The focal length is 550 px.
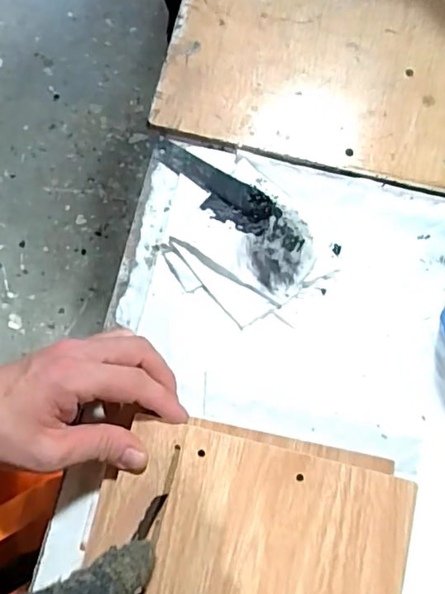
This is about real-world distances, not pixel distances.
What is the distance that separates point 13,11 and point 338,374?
4.520 ft

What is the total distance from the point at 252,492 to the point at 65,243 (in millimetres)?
1010

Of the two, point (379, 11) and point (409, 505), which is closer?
point (409, 505)

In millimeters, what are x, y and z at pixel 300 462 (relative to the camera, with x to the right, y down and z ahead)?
(50, 105, 348)

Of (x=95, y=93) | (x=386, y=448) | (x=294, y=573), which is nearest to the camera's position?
(x=294, y=573)

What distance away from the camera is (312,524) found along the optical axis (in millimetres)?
339

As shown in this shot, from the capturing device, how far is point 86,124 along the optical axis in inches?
51.27

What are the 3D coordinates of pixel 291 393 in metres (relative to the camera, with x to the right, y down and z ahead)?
(0.049, 0.068, 0.386)

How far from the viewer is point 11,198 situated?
4.161ft

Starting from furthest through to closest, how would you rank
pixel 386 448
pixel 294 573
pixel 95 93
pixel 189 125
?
pixel 95 93 → pixel 189 125 → pixel 386 448 → pixel 294 573

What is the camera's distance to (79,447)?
325mm

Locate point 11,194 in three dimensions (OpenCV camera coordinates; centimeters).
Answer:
(-48.4, -23.8, 127.0)

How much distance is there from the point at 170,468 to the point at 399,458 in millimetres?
156

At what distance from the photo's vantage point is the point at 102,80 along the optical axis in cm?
129.8

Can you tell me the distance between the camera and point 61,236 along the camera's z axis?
4.112ft

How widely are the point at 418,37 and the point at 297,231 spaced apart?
195 millimetres

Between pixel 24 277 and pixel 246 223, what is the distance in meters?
0.95

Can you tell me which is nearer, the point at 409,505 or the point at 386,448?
the point at 409,505

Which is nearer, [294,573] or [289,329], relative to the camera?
[294,573]

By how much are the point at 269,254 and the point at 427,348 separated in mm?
134

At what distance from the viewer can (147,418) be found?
0.35m

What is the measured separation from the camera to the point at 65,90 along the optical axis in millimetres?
1307

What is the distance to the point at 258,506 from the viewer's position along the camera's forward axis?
0.34 m
